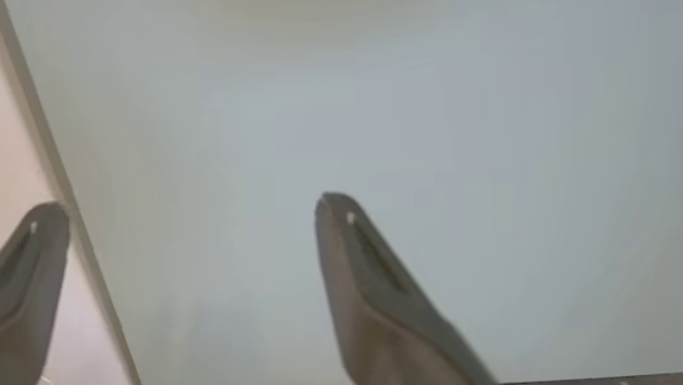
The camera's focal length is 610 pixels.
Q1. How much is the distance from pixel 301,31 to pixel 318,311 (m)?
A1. I get 0.210 m.

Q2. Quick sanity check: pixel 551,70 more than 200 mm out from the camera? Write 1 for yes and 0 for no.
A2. 1

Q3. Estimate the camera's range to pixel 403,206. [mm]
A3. The depth is 353 mm.

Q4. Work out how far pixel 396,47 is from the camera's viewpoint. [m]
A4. About 0.281 m.

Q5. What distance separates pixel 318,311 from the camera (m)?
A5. 0.413 m.

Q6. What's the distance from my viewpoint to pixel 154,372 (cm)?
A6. I'd say 44.0 cm.

